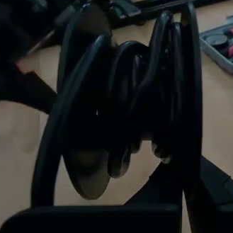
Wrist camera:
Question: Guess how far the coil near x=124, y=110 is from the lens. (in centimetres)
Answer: 8.9

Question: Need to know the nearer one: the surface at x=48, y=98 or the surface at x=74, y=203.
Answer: surface at x=48, y=98

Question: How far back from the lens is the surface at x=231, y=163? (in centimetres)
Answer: 25.1

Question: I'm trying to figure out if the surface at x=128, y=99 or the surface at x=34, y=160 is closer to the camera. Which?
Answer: surface at x=128, y=99

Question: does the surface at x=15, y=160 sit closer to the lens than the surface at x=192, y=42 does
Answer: Nope.

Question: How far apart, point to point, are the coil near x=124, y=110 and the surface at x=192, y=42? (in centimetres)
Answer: 3.5

